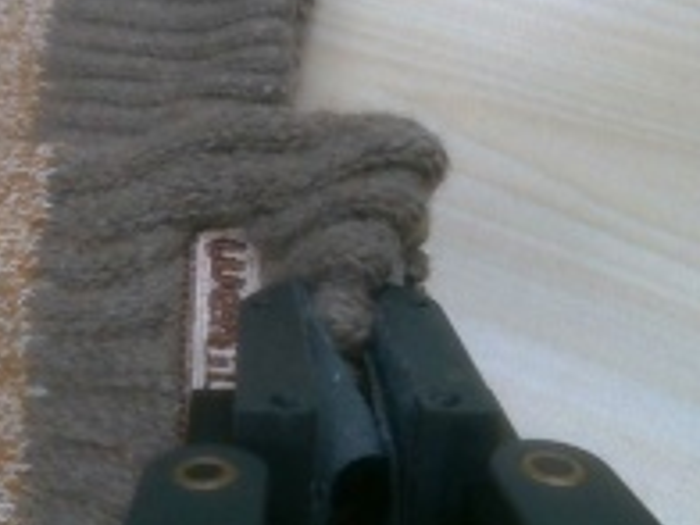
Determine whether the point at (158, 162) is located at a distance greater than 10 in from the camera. no
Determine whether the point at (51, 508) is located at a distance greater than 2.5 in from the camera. yes
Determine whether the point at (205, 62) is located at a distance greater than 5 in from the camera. yes
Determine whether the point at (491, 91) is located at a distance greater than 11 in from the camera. no
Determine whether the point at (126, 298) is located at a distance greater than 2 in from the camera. yes
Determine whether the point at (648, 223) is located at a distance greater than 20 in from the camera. no
